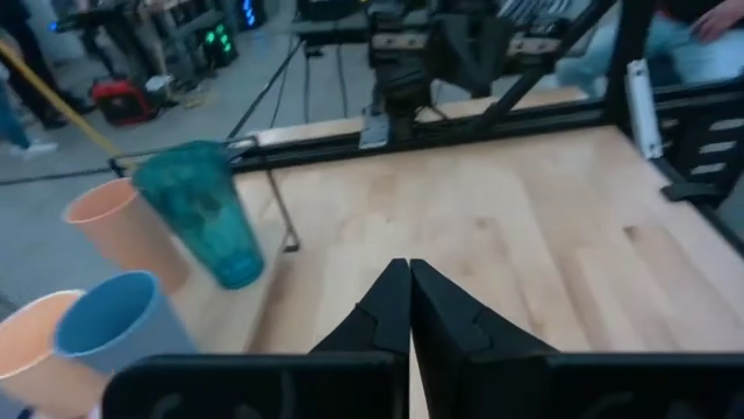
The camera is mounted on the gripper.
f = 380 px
Operator: From the wrist camera's point of view, how high or low is the blue cup located at (x=141, y=333) relative to the gripper's aim?
Robot: Shift 12.6 cm down to line up.
Operator: What's the left-right separation from the fingertips to the blue cup located at (x=141, y=333)?
Robot: Probably 18.7 cm left.
Operator: How far forward of the tool tip is the blue cup located at (x=141, y=333), along the tool axis?
Robot: 13.7 cm ahead.
